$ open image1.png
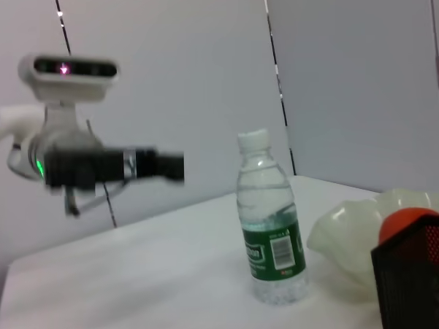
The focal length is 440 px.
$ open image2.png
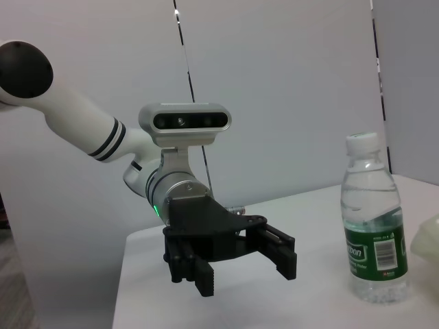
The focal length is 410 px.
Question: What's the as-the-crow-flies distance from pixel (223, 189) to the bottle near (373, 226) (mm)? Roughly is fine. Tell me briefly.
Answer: Somewhere around 506 mm.

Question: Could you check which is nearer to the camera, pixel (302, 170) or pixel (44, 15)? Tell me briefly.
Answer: Pixel (44, 15) is closer to the camera.

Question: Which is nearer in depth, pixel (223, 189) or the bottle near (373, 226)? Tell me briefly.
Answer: The bottle near (373, 226), it seems.

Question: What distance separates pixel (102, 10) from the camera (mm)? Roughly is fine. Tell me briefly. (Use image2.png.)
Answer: That's 804 mm.

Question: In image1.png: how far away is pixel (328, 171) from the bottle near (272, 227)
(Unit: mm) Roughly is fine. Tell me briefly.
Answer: 466 mm or so.

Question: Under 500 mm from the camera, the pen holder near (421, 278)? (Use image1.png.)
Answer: yes

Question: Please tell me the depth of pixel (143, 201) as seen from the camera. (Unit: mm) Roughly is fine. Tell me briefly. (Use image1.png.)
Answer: That's 893 mm.

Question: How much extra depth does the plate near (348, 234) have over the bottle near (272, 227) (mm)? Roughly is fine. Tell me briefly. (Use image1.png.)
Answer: Looks like 81 mm.

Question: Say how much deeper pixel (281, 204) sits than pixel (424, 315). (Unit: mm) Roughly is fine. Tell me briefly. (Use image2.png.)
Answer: Approximately 438 mm.

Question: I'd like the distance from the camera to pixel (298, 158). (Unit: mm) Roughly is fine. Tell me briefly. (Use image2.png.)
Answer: Looks like 909 mm.

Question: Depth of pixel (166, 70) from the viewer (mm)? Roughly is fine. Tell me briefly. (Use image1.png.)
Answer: Close to 870 mm.

